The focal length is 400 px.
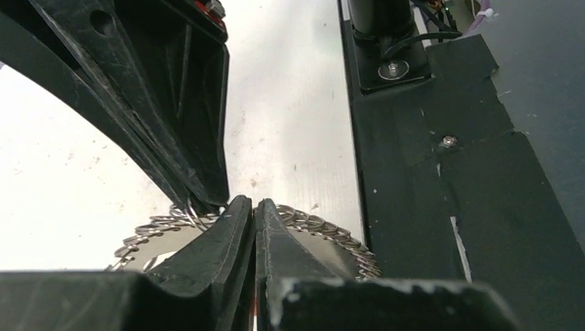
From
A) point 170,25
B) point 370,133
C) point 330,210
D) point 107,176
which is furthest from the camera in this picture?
point 107,176

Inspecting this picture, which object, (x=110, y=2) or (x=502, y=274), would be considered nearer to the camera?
(x=110, y=2)

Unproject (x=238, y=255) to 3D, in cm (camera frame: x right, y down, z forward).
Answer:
(-1.3, 2.2, 9.5)

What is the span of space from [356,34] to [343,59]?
1.19 inches

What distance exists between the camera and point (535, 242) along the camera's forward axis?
275 mm

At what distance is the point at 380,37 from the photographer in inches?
16.95

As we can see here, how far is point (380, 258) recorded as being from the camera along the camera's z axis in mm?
303

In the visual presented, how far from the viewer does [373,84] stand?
15.95 inches

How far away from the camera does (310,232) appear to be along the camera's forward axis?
0.580 feet

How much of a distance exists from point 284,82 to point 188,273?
0.407 metres

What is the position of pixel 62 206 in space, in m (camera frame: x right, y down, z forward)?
(-0.270, 0.049, 0.450)

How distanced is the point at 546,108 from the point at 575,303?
0.161 meters

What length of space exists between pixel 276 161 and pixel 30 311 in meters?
0.361

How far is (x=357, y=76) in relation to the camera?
1.411 ft

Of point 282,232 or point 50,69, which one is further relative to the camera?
point 50,69

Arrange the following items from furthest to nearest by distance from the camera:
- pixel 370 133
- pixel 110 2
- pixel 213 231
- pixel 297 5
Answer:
pixel 297 5 → pixel 370 133 → pixel 110 2 → pixel 213 231

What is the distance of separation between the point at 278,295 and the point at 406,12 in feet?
1.438

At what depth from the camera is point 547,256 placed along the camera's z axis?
10.55 inches

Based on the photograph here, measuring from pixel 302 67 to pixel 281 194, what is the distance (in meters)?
0.179

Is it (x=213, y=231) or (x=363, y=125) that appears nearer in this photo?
(x=213, y=231)

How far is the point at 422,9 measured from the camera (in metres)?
0.467

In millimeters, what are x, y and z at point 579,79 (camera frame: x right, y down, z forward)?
(240, -72, 342)

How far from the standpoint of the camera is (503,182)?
30.7 cm
